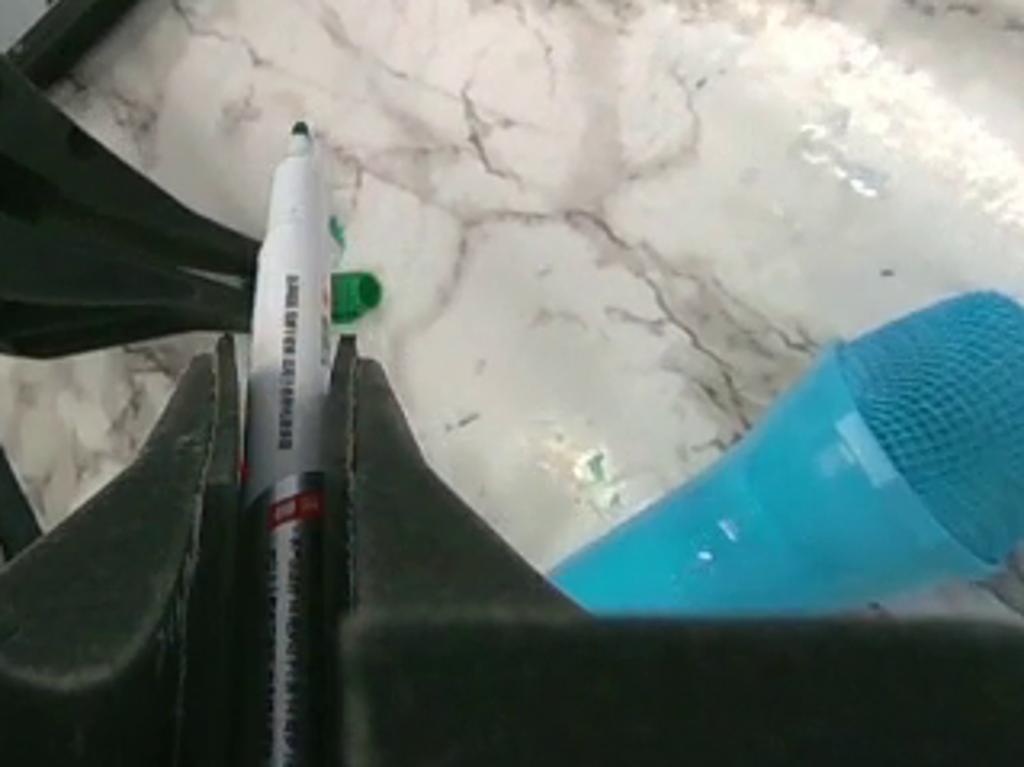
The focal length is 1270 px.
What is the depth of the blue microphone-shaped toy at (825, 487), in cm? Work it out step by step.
Actual size ≈ 3.8 cm
Opposite edges: (768, 416), (907, 588)
Size in pixels = √((907 - 768)² + (588 - 416)²) = 221 px
Depth = focal length × actual size / size in pixels = 1270 × 3.8 / 221 = 21.8 cm
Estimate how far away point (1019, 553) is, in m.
0.24
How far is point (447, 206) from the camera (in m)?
0.34
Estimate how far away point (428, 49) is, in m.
0.36
